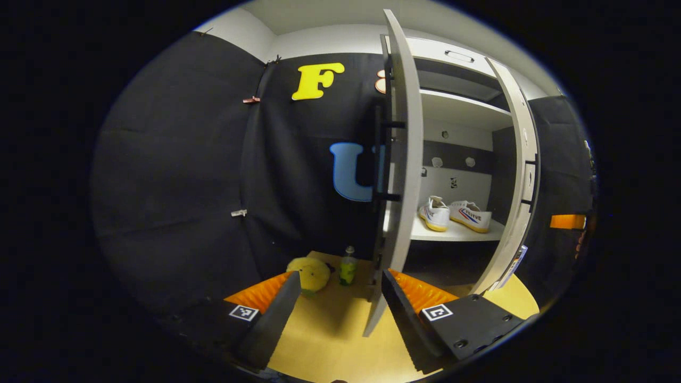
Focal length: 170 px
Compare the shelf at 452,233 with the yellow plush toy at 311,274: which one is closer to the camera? the shelf
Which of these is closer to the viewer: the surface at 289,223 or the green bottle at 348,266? the green bottle at 348,266
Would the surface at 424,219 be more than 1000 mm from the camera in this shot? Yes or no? no
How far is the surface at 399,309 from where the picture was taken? 83 mm
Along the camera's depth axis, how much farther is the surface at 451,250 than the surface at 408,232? 453 mm
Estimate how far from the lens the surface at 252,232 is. 853 mm
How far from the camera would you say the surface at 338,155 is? 760 mm
